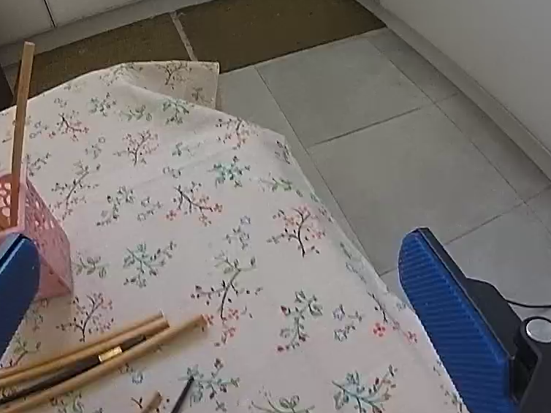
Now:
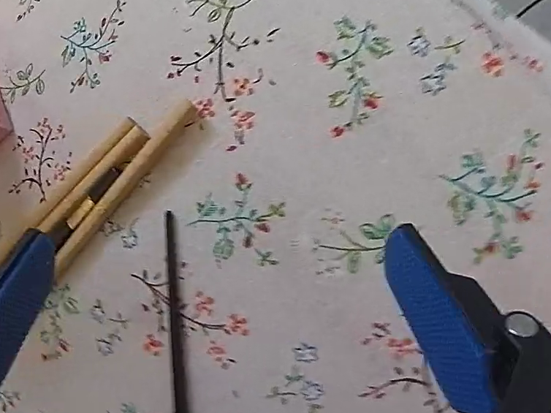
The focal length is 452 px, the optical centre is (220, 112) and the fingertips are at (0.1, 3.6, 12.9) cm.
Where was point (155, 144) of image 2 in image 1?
[172, 331]
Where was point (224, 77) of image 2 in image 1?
[224, 306]
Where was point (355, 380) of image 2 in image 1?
out of view
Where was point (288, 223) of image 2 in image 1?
[238, 390]
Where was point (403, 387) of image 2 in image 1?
out of view
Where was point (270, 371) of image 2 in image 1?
out of view
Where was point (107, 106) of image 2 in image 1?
[147, 301]
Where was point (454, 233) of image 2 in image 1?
out of view
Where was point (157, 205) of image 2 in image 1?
[162, 363]
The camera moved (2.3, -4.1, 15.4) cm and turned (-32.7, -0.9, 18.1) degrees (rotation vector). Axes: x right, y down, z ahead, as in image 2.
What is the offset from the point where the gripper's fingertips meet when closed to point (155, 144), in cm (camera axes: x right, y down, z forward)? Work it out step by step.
In image 1: (172, 331)
Lens distortion: too large to triangulate
Estimated depth ≈ 21.2 cm
Right of the camera = (x - centre x) × depth / focal length = (155 - 220) × 21.2 / 452 = -3.0 cm
Down from the camera = (y - centre y) × depth / focal length = (144 - 112) × 21.2 / 452 = 1.5 cm
From the fingertips = (right, down, depth) - fingertips = (-3.0, 1.5, 21.2) - (0.1, 3.6, 12.9) = (-3.1, -2.1, 8.3) cm
Is that point where the fingertips would close? no
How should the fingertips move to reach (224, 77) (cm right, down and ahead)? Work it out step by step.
In image 1: (224, 306)
Lens distortion: too large to triangulate
Estimated depth ≈ 21.4 cm
Right of the camera = (x - centre x) × depth / focal length = (224 - 220) × 21.4 / 452 = 0.2 cm
Down from the camera = (y - centre y) × depth / focal length = (77 - 112) × 21.4 / 452 = -1.7 cm
From the fingertips = (right, down, depth) - fingertips = (0.2, -1.7, 21.4) - (0.1, 3.6, 12.9) = (0.1, -5.3, 8.5) cm
Is that point where the fingertips would close? no
